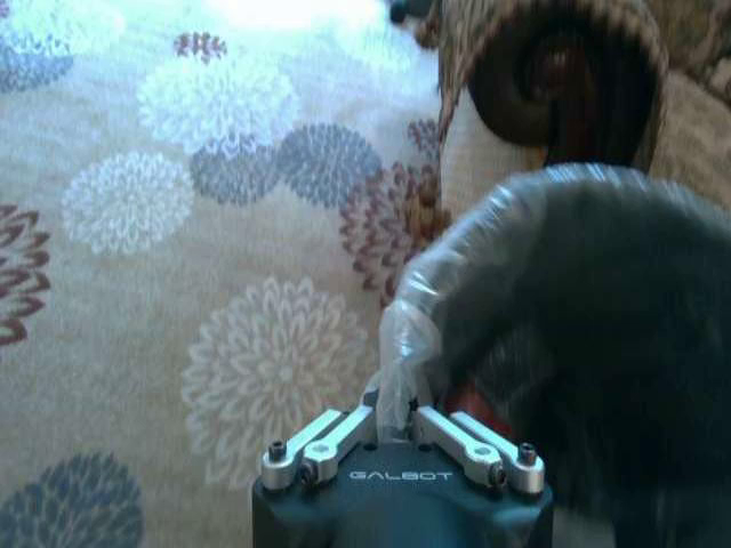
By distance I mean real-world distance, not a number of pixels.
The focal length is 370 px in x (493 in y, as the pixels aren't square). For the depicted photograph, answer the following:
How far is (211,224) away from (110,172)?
0.334 m

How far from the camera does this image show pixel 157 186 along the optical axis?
106.3 cm

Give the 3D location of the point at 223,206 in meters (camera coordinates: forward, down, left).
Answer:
(1.072, -0.154, 0.438)

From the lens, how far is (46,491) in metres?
0.648

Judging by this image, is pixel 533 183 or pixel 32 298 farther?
pixel 32 298

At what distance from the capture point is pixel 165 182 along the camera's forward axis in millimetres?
1078

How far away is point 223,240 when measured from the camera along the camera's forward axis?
1.009 m

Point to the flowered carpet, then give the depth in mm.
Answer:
[173,230], 996 mm

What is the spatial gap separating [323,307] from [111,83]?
3.290 feet

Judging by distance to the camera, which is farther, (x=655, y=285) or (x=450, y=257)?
(x=655, y=285)

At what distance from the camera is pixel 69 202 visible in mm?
981

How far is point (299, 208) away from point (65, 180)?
65.0 cm

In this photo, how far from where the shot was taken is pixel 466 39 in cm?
57.1

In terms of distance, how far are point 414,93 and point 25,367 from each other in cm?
140.3

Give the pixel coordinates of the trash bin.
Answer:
(594,343)

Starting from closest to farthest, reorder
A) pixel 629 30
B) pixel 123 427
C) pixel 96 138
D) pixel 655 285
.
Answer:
pixel 655 285
pixel 629 30
pixel 123 427
pixel 96 138

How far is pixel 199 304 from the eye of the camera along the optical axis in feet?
2.942

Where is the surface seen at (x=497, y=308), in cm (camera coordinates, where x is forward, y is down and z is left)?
(22.3, 1.5, -7.5)

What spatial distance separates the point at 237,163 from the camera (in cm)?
116.7
